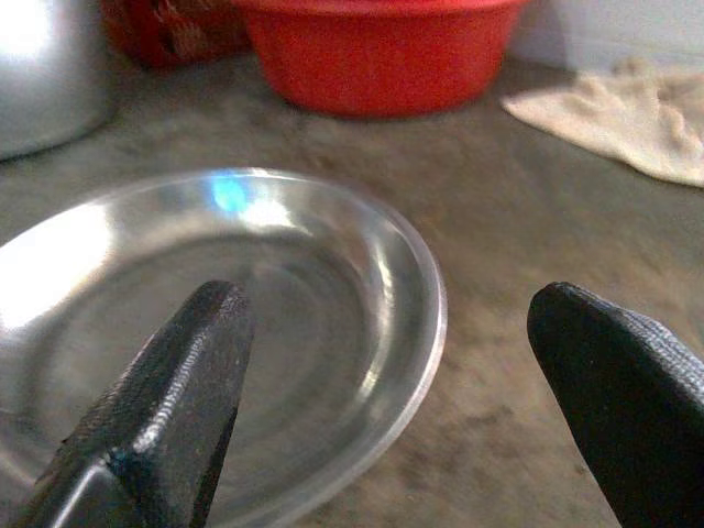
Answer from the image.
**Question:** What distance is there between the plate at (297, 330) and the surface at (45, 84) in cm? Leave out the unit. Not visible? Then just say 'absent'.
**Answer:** 26.3

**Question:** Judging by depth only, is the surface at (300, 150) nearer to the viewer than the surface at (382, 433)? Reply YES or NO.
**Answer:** NO

